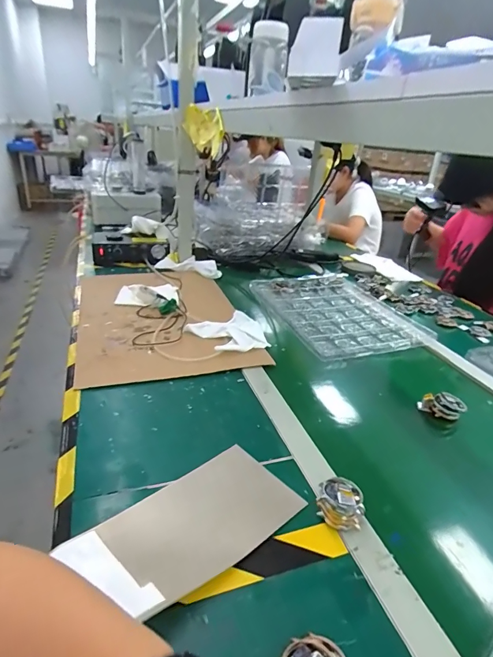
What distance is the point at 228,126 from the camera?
899mm

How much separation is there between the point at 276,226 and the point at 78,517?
3.787 feet

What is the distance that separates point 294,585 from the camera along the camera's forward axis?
15.16 inches

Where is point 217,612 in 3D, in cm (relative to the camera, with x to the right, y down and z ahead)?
(-2.7, 26.3, 36.1)

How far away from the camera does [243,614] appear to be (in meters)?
0.360

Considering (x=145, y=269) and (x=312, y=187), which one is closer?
(x=145, y=269)

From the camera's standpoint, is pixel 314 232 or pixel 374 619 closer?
pixel 374 619

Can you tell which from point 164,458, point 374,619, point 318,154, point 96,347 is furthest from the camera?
point 318,154

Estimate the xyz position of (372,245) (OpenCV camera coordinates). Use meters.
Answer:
(0.636, -0.418, 1.964)

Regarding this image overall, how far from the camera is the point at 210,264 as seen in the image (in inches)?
48.44

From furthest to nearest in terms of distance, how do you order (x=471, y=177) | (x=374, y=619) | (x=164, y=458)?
(x=471, y=177)
(x=164, y=458)
(x=374, y=619)

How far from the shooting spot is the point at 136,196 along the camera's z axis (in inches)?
68.45

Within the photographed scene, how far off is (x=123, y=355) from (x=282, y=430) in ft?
1.130

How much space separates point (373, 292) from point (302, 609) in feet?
2.996

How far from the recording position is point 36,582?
0.915 ft

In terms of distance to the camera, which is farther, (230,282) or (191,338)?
(230,282)

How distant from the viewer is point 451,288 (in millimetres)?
1318

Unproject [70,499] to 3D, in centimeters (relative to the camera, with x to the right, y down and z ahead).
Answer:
(-20.5, 19.9, 45.3)

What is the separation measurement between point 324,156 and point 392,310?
0.568 metres

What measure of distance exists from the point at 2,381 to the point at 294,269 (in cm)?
146.7

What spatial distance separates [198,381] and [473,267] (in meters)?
1.042

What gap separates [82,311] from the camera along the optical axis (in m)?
0.894

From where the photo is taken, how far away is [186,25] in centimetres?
98.1
